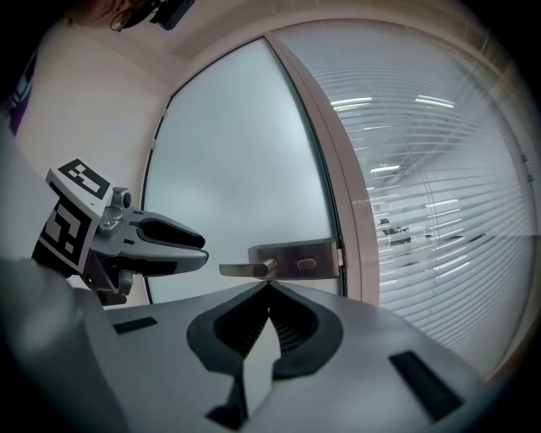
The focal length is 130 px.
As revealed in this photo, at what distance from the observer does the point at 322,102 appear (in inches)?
8.68

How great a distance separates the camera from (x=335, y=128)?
0.690ft

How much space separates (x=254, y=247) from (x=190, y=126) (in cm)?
59.7

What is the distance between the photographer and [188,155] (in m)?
0.412

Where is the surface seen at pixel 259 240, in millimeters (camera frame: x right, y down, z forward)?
(-23, 50, 280)

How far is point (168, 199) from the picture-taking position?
43.9 cm

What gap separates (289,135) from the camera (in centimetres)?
27.3

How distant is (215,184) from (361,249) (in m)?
0.375

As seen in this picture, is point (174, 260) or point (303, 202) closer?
point (174, 260)

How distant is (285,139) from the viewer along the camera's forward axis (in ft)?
0.910

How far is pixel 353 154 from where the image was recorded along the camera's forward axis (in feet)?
0.642

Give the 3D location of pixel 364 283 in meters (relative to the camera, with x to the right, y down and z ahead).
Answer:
(0.161, 0.112, 0.175)

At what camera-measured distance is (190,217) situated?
373 mm

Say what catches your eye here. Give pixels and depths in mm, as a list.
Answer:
- handle (248, 269): 206 mm

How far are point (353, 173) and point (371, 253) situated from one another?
13.9cm

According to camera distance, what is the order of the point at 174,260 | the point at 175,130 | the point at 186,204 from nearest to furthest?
the point at 174,260, the point at 186,204, the point at 175,130

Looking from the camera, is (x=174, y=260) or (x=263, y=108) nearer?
(x=174, y=260)

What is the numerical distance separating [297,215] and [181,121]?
76.7 cm
